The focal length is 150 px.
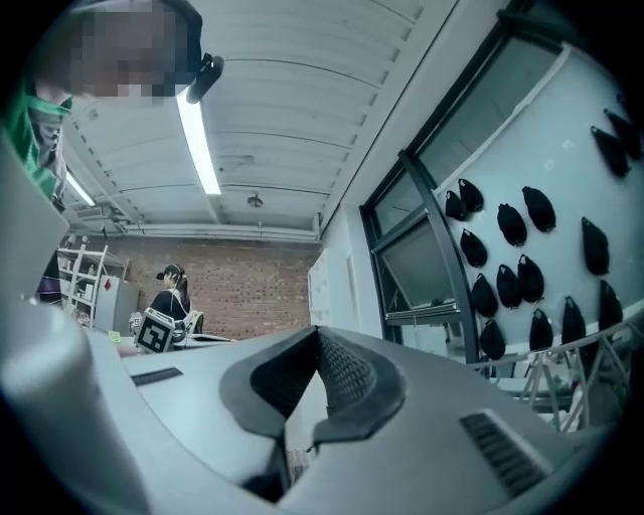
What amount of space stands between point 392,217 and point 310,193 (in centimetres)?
124.6

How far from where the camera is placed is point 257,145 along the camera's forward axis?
1.437m

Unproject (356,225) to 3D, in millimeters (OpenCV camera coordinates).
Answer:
(505, -341, 1962)

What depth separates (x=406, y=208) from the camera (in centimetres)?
150.9

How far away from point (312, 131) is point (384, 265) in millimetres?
1713

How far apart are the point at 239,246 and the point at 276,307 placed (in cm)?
124.3

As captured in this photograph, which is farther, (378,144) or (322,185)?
(322,185)

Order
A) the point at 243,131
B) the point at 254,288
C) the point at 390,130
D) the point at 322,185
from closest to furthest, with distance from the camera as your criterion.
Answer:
1. the point at 390,130
2. the point at 243,131
3. the point at 322,185
4. the point at 254,288

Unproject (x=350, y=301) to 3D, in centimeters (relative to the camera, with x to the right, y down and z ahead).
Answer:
(33.8, 52.5, 153.7)

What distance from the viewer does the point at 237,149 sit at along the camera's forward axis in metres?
1.436

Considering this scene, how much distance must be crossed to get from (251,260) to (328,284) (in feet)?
5.309

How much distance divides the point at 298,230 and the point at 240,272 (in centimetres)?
120.0

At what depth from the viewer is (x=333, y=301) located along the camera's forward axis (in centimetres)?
149.2

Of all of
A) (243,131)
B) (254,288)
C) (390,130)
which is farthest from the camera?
(254,288)

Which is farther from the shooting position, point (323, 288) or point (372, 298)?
point (323, 288)

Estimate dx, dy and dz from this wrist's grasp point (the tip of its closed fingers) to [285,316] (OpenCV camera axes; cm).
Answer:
(-53.0, 99.5, 220.7)

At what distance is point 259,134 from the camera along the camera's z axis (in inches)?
52.14

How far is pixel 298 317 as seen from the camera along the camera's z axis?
236.0 cm

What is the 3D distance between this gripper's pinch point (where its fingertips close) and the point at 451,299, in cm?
153.6

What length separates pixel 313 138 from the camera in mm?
1441

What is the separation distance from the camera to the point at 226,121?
3.651ft

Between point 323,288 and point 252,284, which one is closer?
point 323,288

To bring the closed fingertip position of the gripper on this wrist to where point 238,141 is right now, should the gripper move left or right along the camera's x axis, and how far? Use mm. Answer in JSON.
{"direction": "left", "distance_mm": 870}

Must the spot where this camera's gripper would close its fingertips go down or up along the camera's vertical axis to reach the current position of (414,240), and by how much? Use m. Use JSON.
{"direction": "up", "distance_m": 0.158}

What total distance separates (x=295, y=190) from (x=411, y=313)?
2114mm

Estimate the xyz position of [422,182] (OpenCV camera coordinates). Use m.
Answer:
(0.873, -0.582, 1.073)

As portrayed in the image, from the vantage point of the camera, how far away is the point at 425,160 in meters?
1.207
